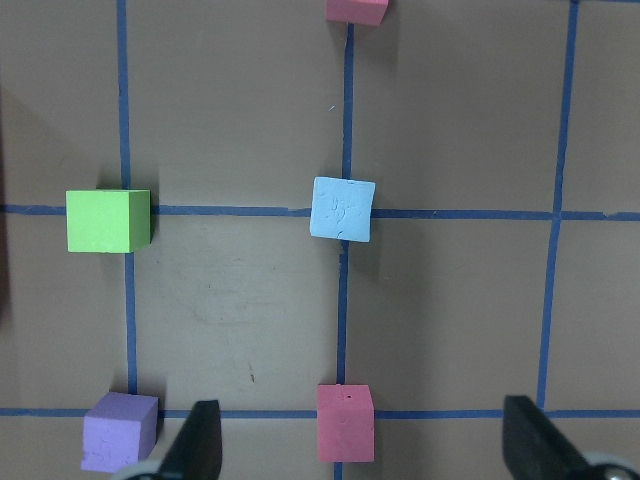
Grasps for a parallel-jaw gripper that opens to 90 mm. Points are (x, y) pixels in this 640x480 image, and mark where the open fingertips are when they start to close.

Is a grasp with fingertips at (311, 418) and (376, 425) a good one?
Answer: Yes

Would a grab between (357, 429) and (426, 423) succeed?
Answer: No

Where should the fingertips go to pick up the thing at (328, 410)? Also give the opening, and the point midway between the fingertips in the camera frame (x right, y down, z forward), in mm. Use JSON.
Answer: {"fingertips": [[308, 420], [379, 420]], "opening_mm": 80, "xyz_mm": [18, 204, 524]}

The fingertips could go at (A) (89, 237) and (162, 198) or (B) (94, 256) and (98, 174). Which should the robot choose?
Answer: B

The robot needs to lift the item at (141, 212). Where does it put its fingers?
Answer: [[111, 175], [114, 257]]

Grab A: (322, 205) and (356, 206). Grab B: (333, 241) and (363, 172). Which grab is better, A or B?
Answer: B

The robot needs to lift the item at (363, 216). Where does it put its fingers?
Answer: [[301, 203], [376, 209]]

